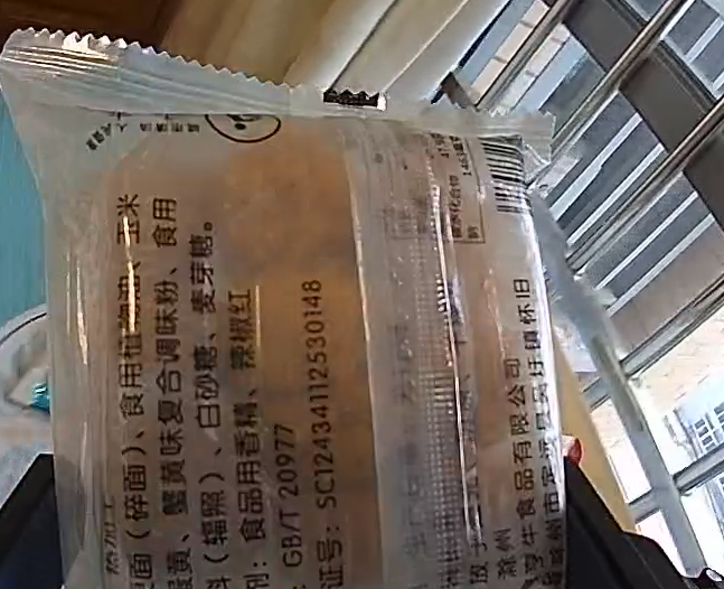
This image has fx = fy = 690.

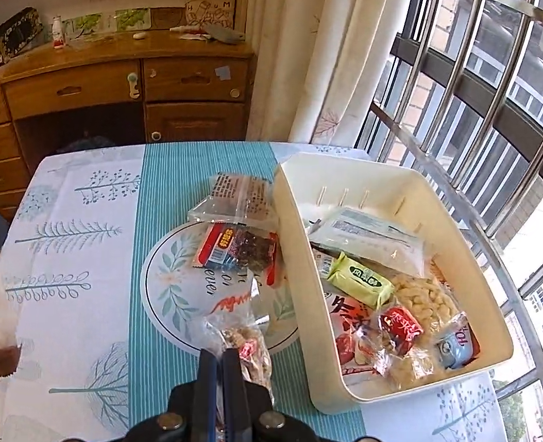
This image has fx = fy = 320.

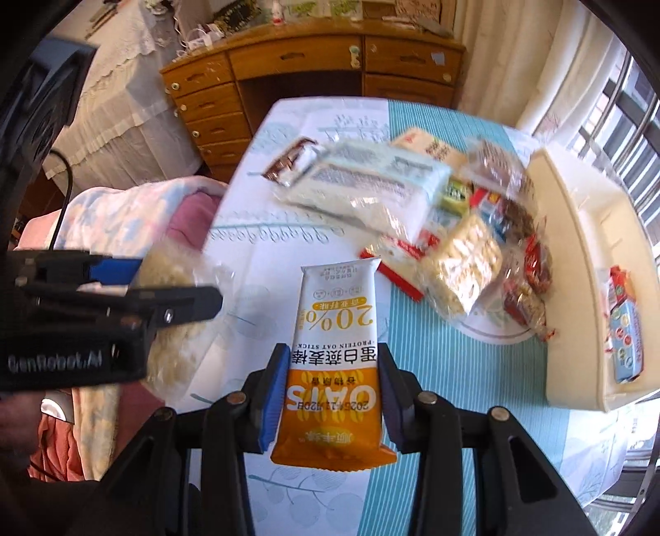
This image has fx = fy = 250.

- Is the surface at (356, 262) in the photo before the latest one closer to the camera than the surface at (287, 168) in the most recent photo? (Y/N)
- N
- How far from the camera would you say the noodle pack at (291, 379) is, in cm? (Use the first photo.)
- ~8.7 cm
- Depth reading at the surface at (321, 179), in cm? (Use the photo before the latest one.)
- ~45.2 cm
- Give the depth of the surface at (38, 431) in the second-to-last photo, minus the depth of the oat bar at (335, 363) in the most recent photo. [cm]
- 7.5 cm
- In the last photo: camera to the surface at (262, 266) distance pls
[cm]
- ~24.1 cm
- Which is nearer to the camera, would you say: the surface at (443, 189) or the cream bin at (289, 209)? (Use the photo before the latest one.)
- The cream bin at (289, 209)
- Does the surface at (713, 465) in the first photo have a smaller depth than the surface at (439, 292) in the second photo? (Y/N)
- N
